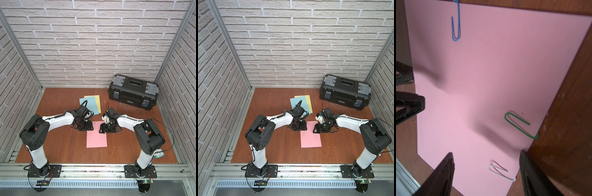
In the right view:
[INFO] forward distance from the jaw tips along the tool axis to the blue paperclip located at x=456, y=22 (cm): 5
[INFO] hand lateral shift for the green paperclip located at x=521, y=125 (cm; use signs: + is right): 3
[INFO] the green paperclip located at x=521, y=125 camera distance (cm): 9
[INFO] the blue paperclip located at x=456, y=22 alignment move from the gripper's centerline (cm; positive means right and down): -3, -10
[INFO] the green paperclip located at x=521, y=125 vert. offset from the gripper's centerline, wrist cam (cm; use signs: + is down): -3
